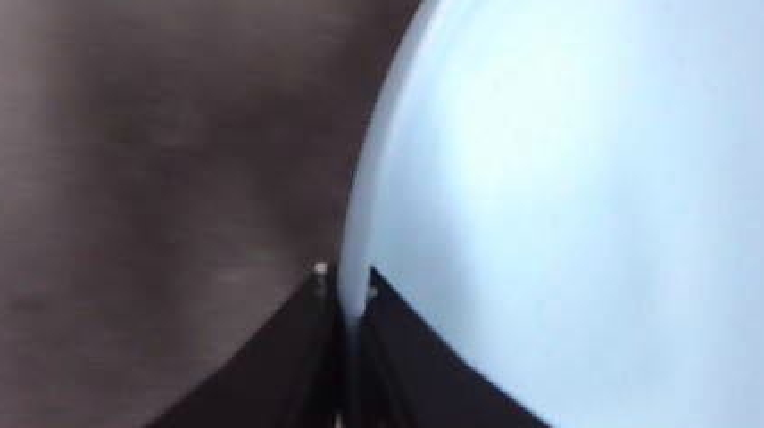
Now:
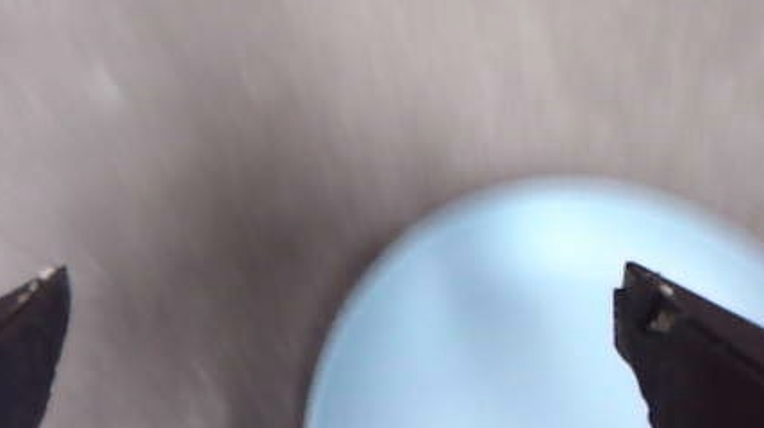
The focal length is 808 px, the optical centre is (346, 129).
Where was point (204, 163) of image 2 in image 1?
out of view
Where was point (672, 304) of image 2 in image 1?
on the gripper
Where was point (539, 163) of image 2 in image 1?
out of view
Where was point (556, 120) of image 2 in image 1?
out of view
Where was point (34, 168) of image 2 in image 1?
out of view
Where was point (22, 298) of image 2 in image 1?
on the gripper
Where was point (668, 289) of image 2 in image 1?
on the gripper
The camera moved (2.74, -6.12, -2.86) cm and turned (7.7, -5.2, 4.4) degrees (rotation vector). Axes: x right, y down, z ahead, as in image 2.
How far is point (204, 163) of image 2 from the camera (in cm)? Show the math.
In image 1: out of view, so can't triangulate
Estimated depth ≈ 34.4 cm
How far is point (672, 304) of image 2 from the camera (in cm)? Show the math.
In image 1: it moves with the camera, so can't triangulate
Estimated depth ≈ 11.4 cm
